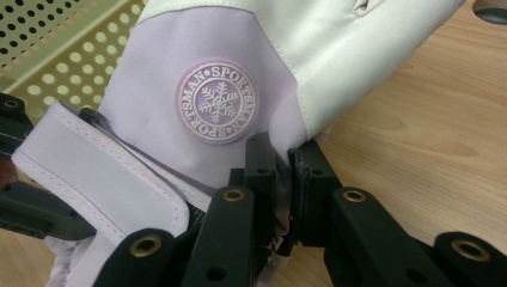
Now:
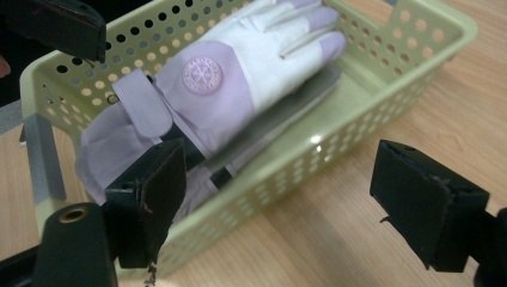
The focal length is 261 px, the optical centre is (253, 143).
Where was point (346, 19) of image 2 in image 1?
out of view
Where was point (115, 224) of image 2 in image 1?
on the gripper
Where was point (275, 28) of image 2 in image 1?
out of view
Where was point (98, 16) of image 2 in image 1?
moved
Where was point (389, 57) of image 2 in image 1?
out of view
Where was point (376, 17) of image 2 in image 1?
out of view
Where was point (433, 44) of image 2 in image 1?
out of view
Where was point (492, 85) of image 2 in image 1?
out of view
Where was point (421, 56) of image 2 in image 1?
out of view
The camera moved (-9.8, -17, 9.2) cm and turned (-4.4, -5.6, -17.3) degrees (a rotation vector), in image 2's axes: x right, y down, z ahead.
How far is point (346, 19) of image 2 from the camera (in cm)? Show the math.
Match in image 1: out of view, so can't triangulate
Estimated depth: about 25.8 cm
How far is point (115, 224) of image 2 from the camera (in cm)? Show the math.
Match in image 1: it moves with the camera, so can't triangulate
Estimated depth: about 6.5 cm
